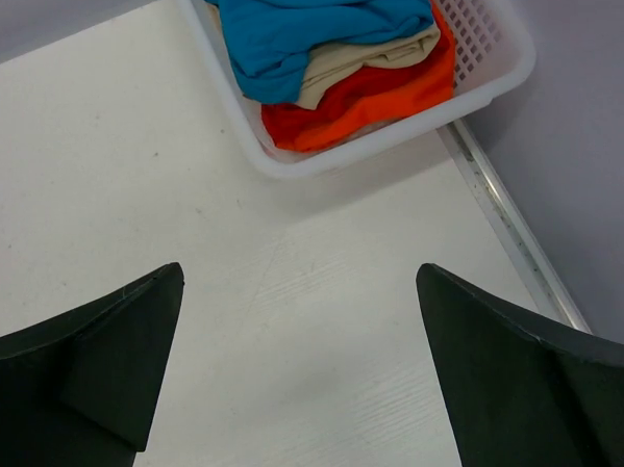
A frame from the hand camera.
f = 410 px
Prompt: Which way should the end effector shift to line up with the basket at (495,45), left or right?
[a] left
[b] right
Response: [b]

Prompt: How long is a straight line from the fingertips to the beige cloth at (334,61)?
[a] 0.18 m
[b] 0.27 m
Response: [b]

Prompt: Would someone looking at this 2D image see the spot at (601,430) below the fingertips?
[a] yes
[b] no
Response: [a]

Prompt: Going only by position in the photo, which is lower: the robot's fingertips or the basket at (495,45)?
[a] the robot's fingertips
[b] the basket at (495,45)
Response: [a]

